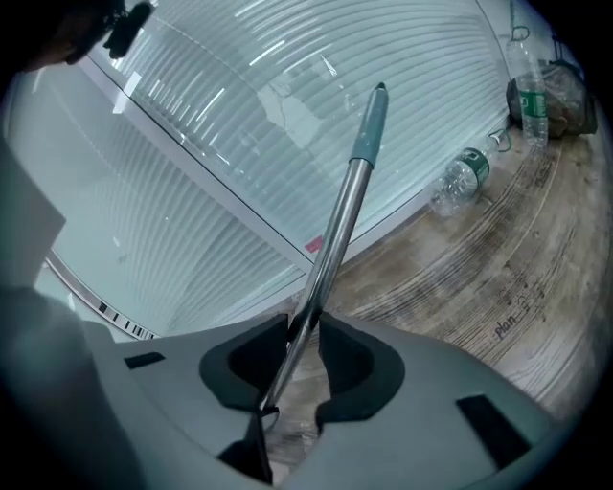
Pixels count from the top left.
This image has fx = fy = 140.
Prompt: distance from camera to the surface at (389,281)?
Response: 267 millimetres

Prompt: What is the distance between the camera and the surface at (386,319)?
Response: 228 millimetres

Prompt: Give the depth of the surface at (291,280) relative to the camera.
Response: 406 millimetres

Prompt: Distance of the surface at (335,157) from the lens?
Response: 250 millimetres

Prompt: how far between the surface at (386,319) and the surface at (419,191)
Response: 294 millimetres

